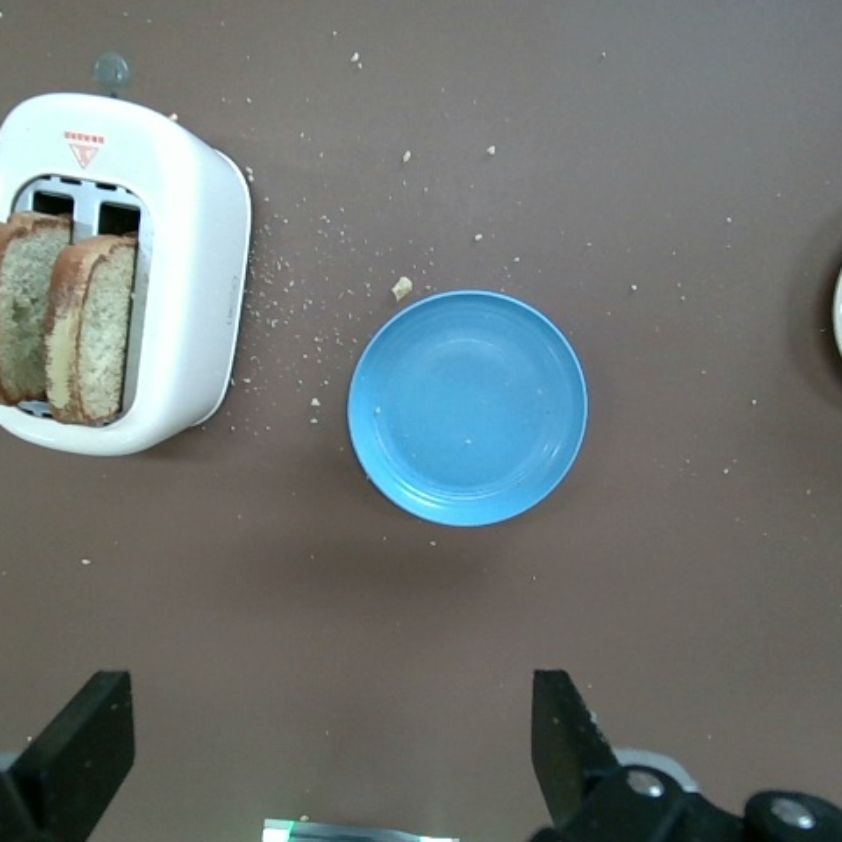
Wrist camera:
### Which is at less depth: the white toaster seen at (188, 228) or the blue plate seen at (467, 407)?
Closer: the white toaster

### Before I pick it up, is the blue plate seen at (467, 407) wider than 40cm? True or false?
False

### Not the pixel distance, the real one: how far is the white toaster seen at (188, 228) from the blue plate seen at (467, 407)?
Straight line: 27.5cm.

